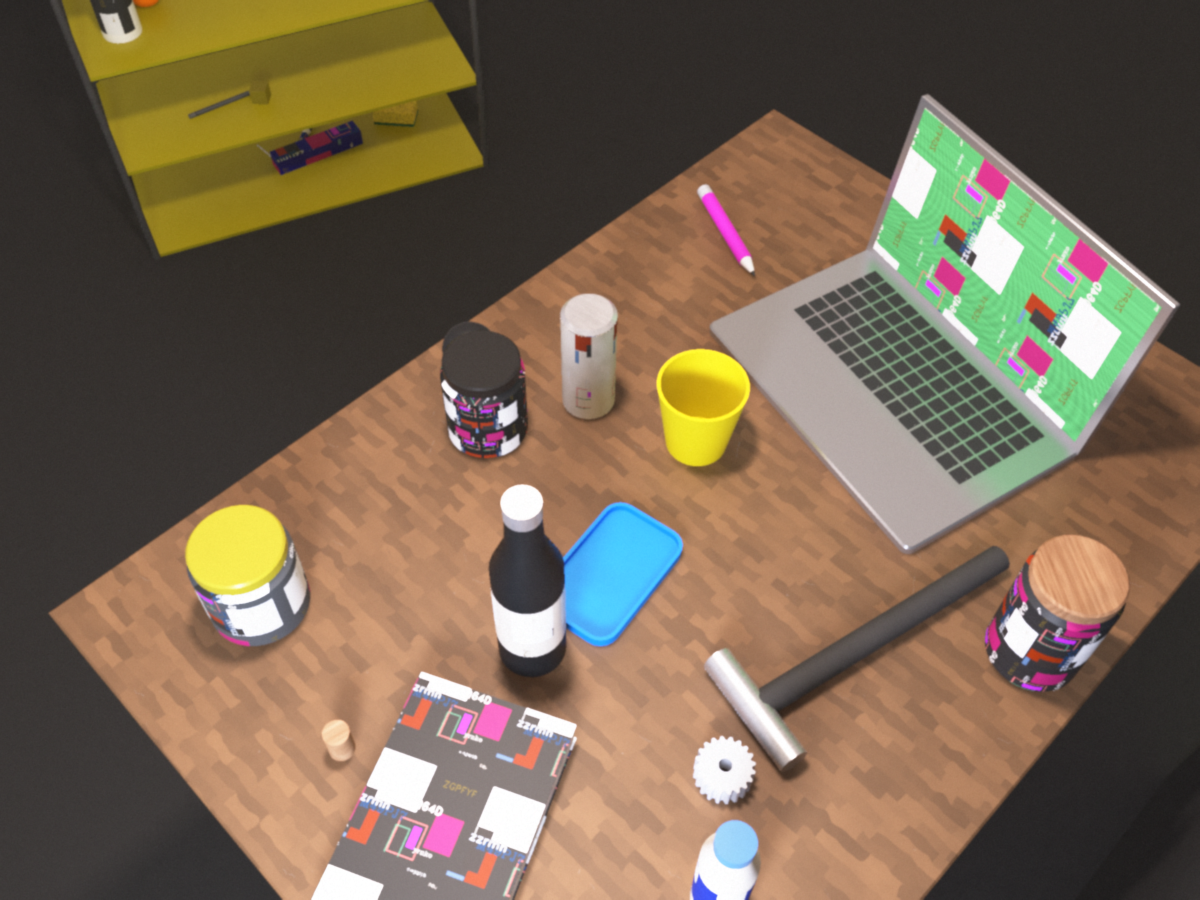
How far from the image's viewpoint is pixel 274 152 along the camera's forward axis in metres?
2.42

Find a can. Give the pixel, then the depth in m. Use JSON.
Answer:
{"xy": [588, 355], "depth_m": 1.124}

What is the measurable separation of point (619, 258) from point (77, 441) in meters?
1.17

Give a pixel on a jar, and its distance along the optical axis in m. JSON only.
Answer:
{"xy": [1057, 612], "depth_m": 0.943}

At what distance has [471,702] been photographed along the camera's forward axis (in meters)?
1.00

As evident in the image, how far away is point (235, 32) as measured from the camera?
205.2cm

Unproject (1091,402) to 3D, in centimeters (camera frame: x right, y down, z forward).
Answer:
(46.5, -4.5, 113.9)

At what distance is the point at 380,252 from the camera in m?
2.32

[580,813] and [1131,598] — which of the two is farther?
[1131,598]

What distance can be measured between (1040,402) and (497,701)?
614 mm

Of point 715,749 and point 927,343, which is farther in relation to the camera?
point 927,343

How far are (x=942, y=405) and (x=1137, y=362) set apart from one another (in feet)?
0.63

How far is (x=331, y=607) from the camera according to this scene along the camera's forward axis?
1082 millimetres

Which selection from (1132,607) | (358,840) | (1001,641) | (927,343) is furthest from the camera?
(927,343)

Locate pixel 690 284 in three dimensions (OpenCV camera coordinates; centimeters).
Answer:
(9.9, -18.2, 132.0)

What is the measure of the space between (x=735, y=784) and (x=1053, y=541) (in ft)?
1.06

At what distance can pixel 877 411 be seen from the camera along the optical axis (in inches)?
47.41

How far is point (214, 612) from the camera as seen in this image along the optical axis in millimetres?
1013

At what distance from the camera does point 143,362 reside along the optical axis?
84.82 inches
